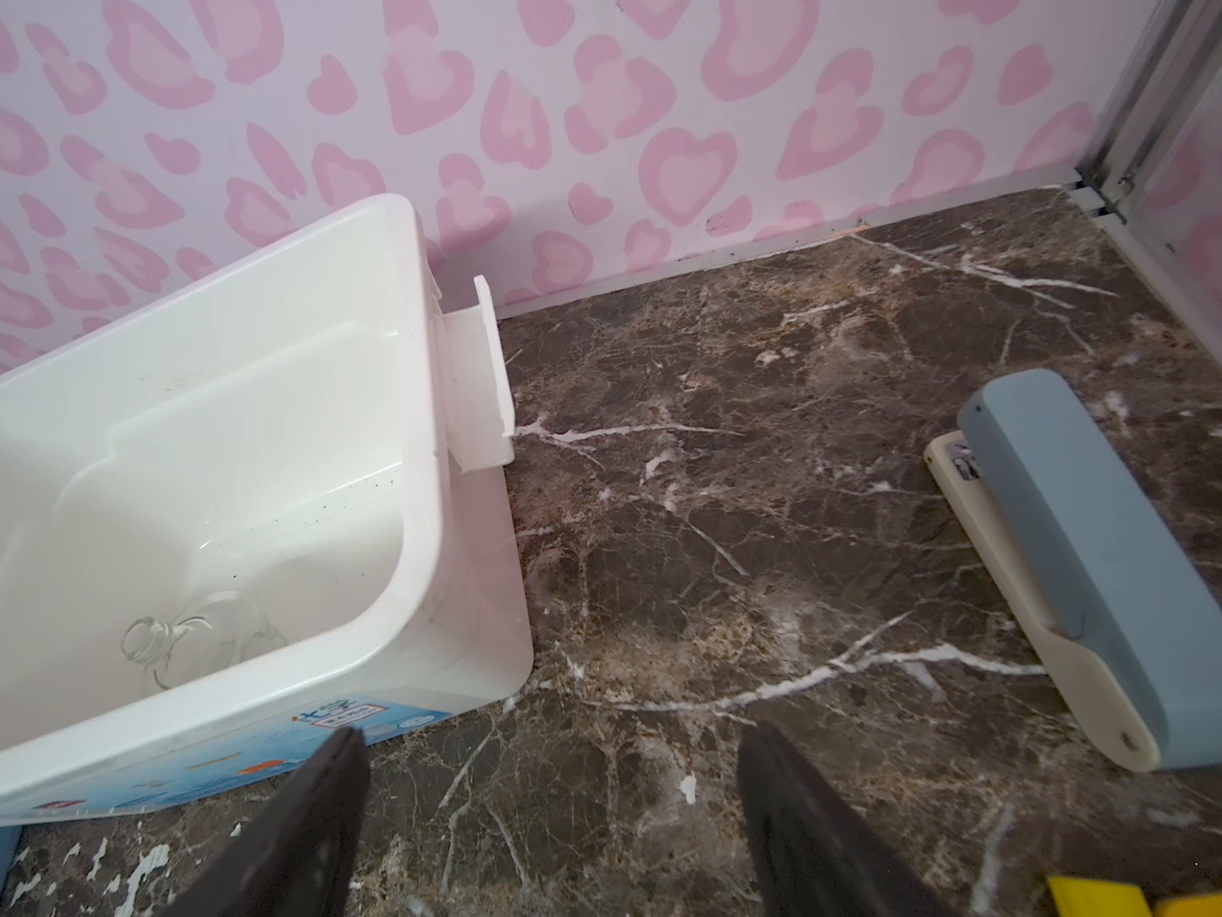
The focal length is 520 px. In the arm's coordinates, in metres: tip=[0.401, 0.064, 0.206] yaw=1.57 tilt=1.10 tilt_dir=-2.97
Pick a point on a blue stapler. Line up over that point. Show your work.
Blue stapler: pixel (1146, 657)
Going straight down, the gripper lands at: (672, 804)
Error right in the picture ≈ 0.180 m
Error up in the picture ≈ 0.035 m
Picture right, in the arm's axes = (cos(yaw), sin(yaw)) = (cos(1.57), sin(1.57)) = (0.001, 1.000)
Picture up, in the arm's axes = (-sin(yaw), cos(yaw)) = (-1.000, 0.001)
Move = error right * picture right + error up * picture up = 0.180 * (0.001, 1.000) + 0.035 * (-1.000, 0.001) = (-0.035, 0.180) m
Target = tip + move = (0.401, 0.064) + (-0.035, 0.180) = (0.366, 0.244) m
Distance to move = sqrt((-0.035)^2 + 0.180^2) = 0.183 m
Lined up to begin with (within 0.02 m)? 0.183 >= 0.02, so no
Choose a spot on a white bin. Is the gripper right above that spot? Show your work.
White bin: pixel (265, 441)
Going straight down, the gripper lands at: (672, 804)
Error right in the picture ≈ -0.252 m
Error up in the picture ≈ 0.214 m
Picture right, in the arm's axes = (cos(yaw), sin(yaw)) = (cos(1.57), sin(1.57)) = (0.001, 1.000)
Picture up, in the arm's axes = (-sin(yaw), cos(yaw)) = (-1.000, 0.001)
Move = error right * picture right + error up * picture up = -0.252 * (0.001, 1.000) + 0.214 * (-1.000, 0.001) = (-0.214, -0.252) m
Target = tip + move = (0.401, 0.064) + (-0.214, -0.252) = (0.187, -0.188) m
Distance to move = sqrt((-0.214)^2 + (-0.252)^2) = 0.331 m
Lined up (within 0.02 m)? 0.331 >= 0.02, so no
